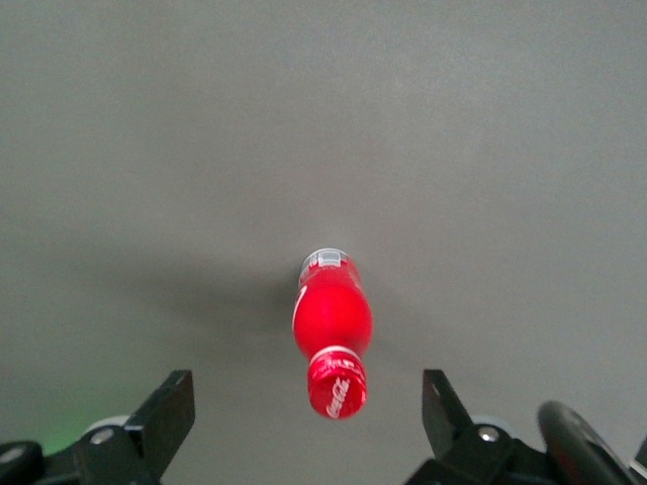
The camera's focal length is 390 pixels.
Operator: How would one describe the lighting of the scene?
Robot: Rather dim, with soft shadows.
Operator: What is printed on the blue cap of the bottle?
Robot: The cap is red rather than blue, and it bears white lettering.
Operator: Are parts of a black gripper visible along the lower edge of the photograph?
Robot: Yes, at both lower corners.
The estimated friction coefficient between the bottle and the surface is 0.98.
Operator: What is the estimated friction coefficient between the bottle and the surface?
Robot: The estimated friction coefficient is 0.98.
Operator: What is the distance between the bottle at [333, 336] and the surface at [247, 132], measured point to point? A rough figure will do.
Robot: 20 centimeters
